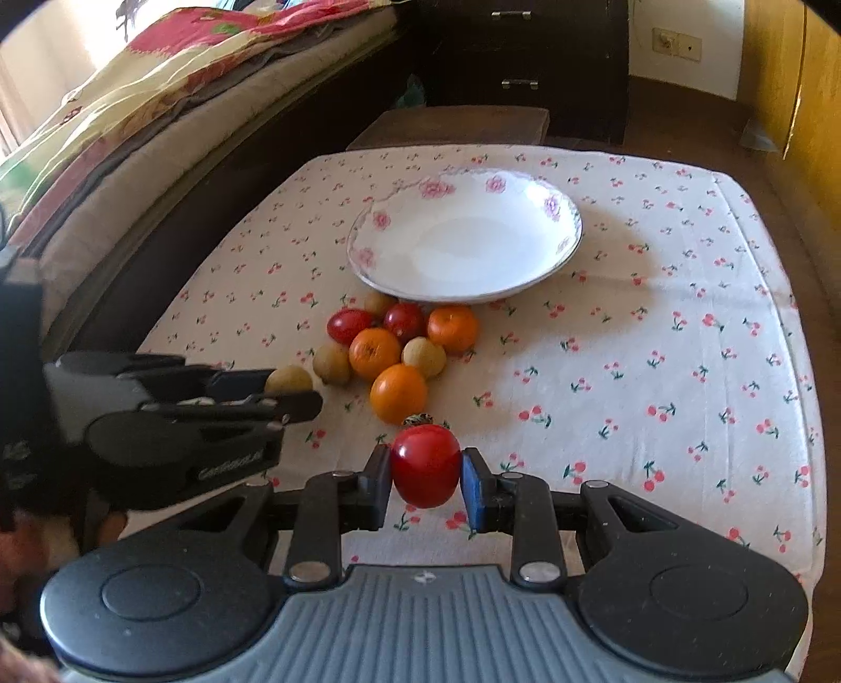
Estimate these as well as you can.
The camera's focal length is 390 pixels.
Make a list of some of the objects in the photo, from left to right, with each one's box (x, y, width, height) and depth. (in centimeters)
bed: [29, 7, 385, 351], 31.8 cm
white floral plate: [347, 168, 235, 136], 32.0 cm
brown wooden stool: [347, 106, 202, 44], 45.8 cm
orange tangerine: [349, 328, 53, 53], 24.0 cm
orange tangerine: [370, 364, 57, 61], 21.8 cm
black drawer cabinet: [418, 0, 210, 143], 67.6 cm

